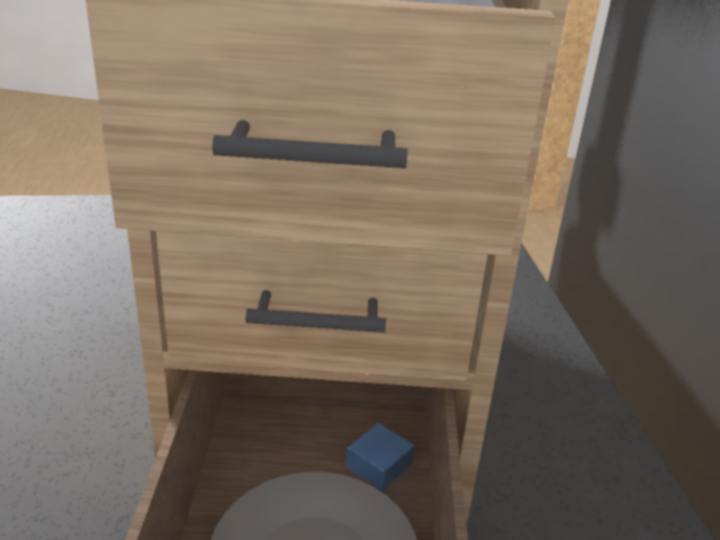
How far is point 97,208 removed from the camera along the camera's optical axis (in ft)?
3.96

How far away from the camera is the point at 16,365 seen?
86.3 centimetres

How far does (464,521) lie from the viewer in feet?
1.77

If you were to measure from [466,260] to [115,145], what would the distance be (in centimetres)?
25.7

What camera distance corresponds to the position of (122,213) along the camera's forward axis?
0.45 m

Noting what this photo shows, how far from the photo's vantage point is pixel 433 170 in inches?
16.70

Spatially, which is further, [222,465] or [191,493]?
[222,465]

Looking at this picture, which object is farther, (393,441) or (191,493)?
(393,441)

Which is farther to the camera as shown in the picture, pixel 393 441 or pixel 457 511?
pixel 393 441

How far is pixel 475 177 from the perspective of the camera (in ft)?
1.40

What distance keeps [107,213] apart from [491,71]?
3.060 ft

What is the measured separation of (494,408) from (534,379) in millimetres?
80

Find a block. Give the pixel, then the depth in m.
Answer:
[379,456], 0.708 m

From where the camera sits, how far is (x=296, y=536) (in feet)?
2.14

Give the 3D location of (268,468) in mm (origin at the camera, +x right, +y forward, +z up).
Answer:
(-90, 722, -194)

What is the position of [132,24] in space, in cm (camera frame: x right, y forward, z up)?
(-12.0, 38.8, 12.9)

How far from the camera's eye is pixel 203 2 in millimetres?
381

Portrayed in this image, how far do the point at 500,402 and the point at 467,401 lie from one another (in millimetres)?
227
